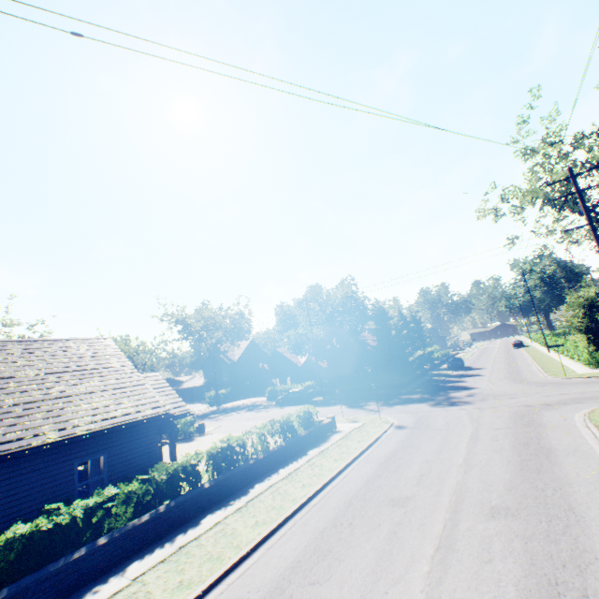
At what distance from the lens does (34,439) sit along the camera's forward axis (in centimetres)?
980

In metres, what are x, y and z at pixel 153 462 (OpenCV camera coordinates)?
(-6.16, 6.91, 12.67)

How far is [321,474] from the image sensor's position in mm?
12070

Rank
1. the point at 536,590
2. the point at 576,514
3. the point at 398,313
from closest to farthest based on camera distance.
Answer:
the point at 536,590, the point at 576,514, the point at 398,313

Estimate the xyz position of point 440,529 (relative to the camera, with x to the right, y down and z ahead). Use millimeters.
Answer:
(3533, 5763, 7512)

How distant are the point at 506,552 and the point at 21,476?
13459 mm

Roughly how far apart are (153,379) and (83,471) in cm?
663

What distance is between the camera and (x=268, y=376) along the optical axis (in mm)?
54000

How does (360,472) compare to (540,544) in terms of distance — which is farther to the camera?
(360,472)

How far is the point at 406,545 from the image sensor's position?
7137 mm

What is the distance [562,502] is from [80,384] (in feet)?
56.3

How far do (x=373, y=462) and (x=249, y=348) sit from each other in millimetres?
53757

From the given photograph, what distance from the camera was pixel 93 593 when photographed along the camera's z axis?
719 centimetres

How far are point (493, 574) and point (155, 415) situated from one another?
1230 centimetres

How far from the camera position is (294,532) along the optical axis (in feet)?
28.0

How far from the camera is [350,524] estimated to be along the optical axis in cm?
841

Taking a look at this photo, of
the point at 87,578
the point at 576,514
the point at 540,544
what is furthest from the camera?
the point at 87,578

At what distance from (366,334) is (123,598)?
45.7 meters

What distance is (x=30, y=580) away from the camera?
6945 mm

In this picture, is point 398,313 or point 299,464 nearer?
point 299,464

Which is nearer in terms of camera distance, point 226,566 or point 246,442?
point 226,566

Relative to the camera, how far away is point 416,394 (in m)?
27.2

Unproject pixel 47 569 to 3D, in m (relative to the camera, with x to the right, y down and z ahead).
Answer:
(-6.10, 6.53, 7.25)
